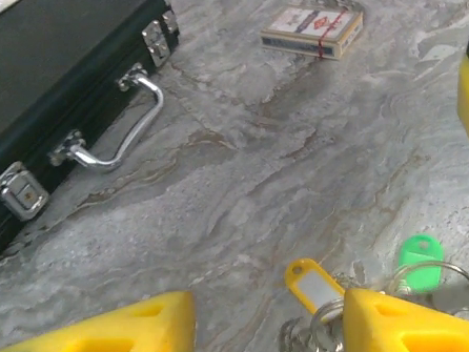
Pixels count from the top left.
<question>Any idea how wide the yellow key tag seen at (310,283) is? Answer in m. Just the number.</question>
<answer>0.022</answer>
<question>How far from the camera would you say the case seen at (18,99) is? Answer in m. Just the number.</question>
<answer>0.318</answer>
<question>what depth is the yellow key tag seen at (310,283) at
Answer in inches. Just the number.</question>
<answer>9.4</answer>
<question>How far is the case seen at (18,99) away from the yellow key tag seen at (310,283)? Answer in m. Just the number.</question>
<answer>0.260</answer>
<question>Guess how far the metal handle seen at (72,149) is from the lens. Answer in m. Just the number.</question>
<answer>0.321</answer>
